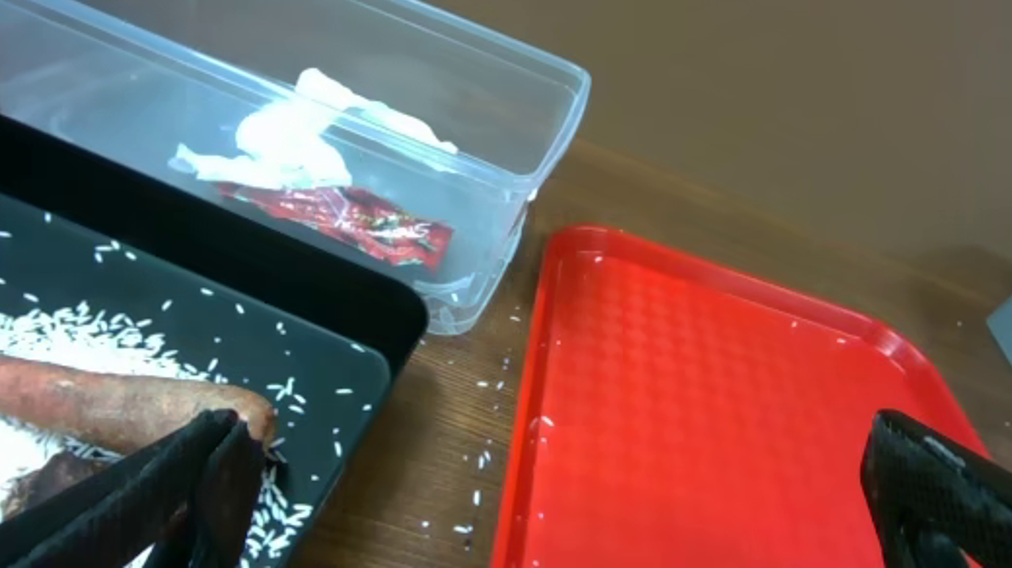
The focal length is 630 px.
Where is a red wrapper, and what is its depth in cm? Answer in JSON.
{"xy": [359, 218], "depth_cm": 36.9}
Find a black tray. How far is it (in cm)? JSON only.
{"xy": [252, 284], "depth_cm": 31.6}
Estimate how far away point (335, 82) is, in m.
0.477
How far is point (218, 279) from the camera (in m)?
0.318
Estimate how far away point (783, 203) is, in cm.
63.2
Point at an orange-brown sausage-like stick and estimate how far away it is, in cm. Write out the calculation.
Pixel: (117, 411)
Endpoints: (98, 445), (108, 374)
Size in the image = sqrt((108 - 98)**2 + (445 - 374)**2) = 72 px
Physical size ~ 2.5 cm
Depth = focal length * physical size / size in the image = 630 * 2.5 / 72 = 21.9 cm
